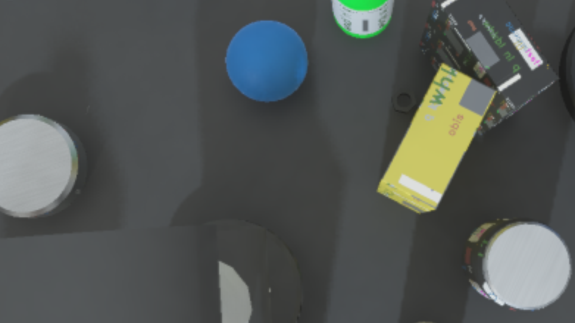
The vector from the box at (486,44) to point (566,254) has a length of 162 mm.
From where the picture was taken, the jar at (516,263) is about 638 mm away.
The camera sees point (486,288) at a depth of 657 mm.
